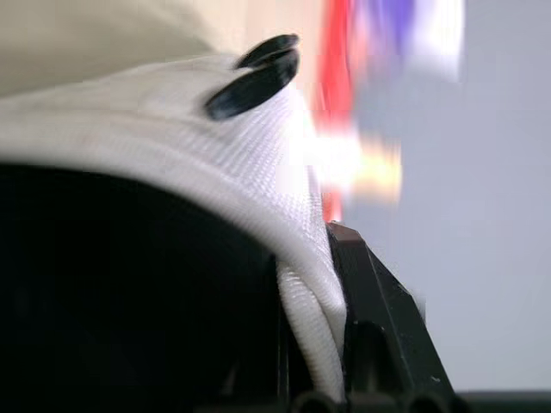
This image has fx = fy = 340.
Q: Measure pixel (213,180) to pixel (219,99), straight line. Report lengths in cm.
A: ~1.7 centimeters
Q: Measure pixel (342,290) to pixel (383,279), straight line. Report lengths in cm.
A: ~1.0 centimeters
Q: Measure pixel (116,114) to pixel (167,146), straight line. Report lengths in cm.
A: ~1.3 centimeters
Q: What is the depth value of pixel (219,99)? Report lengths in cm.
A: ~6.6 centimeters
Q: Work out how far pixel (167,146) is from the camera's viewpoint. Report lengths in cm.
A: ~6.3 centimeters
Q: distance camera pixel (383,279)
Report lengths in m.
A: ~0.066 meters
